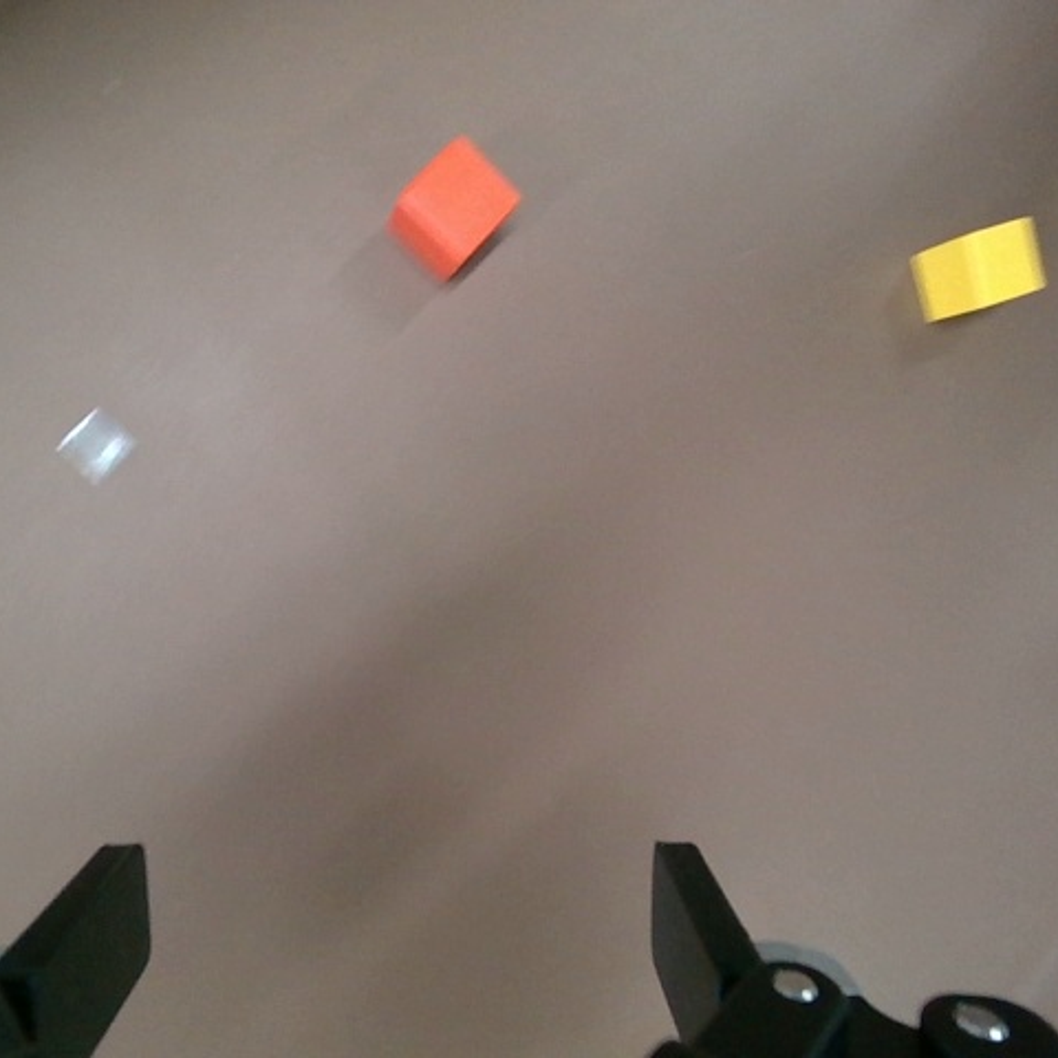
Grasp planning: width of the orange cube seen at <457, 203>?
6.6 cm or so.
